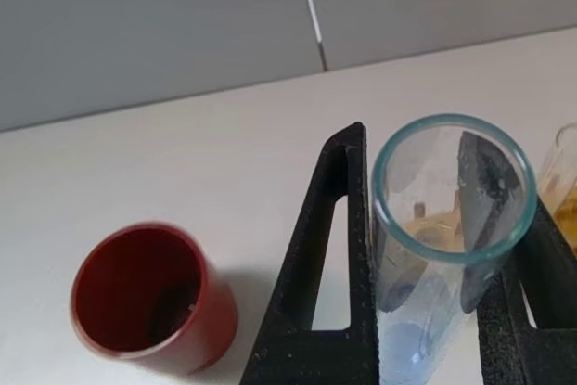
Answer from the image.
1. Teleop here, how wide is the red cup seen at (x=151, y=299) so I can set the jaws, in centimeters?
Roughly 10cm.
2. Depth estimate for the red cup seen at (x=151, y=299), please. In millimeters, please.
I'd estimate 426mm.
